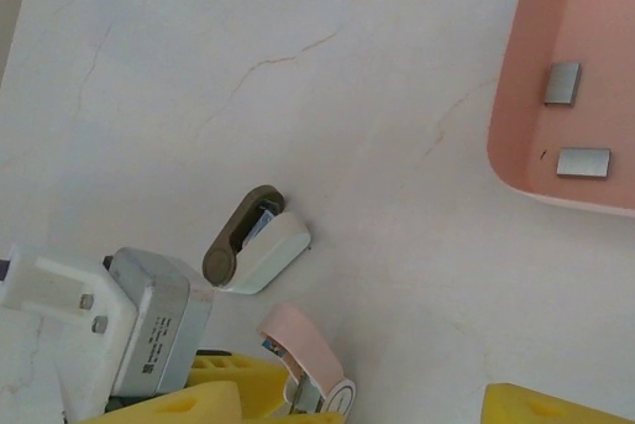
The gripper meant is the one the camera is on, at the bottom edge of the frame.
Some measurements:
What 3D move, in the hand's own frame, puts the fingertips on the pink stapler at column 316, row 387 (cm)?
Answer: You'd move 2.0 cm to the left, 9.1 cm down and 9.8 cm forward.
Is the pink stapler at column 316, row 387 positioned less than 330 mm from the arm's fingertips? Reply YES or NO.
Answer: YES
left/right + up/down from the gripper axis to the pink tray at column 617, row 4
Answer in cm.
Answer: To center the pink tray at column 617, row 4 on the tool axis, the gripper moves 11.6 cm to the right and 6.7 cm up.
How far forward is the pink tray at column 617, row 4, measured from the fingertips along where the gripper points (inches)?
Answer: Looks like 6.9 in.
